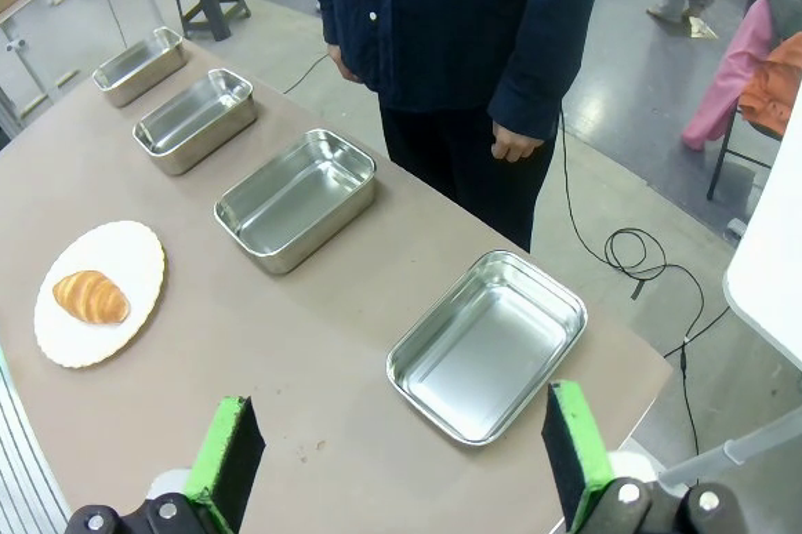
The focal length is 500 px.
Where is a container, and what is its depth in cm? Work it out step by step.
Pixel: (489, 347)
Edge pixels: (426, 418), (546, 273)
Size in the image = sqrt((546 - 426)**2 + (418 - 273)**2) = 188 px
Physical size ~ 18.6 cm
Distance from the camera = focal length * physical size / size in the image = 500 * 18.6 / 188 = 49.5 cm
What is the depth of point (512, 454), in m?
0.45
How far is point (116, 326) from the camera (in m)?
0.56
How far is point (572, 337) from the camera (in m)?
0.45
